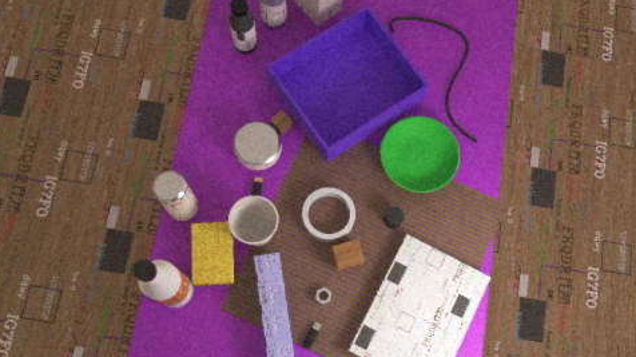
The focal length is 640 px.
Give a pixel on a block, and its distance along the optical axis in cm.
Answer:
(348, 254), 110.8 cm

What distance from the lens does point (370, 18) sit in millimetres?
1224

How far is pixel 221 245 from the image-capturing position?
3.651 feet

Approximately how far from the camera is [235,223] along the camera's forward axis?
1110 mm

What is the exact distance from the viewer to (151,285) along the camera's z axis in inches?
36.94

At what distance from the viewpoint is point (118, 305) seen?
1755 millimetres

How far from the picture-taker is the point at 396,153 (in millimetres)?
1197

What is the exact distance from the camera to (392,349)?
3.524 feet

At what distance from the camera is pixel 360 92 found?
1.232m

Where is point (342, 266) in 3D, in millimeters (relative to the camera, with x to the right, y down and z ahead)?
(42, 152, 1104)

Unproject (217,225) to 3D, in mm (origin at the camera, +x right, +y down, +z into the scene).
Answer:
(-175, 82, 1123)

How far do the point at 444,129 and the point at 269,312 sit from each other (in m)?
0.461

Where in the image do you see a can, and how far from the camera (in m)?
(257,145), 1.163 m

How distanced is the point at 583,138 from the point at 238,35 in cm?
121.5

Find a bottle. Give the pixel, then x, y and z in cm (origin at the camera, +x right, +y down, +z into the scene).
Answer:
[273, 0], at (-7.9, -31.6, 117.3)

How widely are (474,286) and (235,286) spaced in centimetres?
41.9
